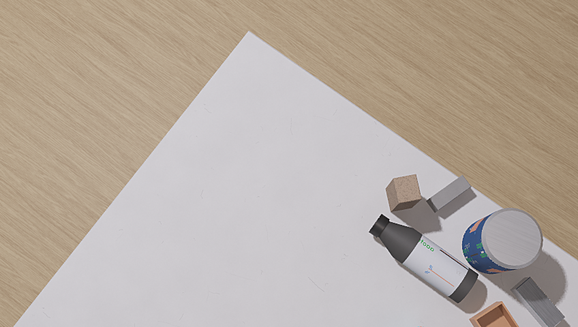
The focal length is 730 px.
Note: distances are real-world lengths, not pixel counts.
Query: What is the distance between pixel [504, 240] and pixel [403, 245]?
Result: Approx. 0.13 meters.
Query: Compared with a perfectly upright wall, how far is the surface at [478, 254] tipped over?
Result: Approx. 0 deg.
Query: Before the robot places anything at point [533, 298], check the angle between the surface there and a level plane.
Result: Approx. 0 deg.
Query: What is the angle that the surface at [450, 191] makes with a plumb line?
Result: Approx. 90 deg.
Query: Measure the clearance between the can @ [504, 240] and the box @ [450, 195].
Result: Approx. 0.04 meters.
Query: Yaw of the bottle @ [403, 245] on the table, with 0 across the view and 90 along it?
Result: Approx. 36 deg.
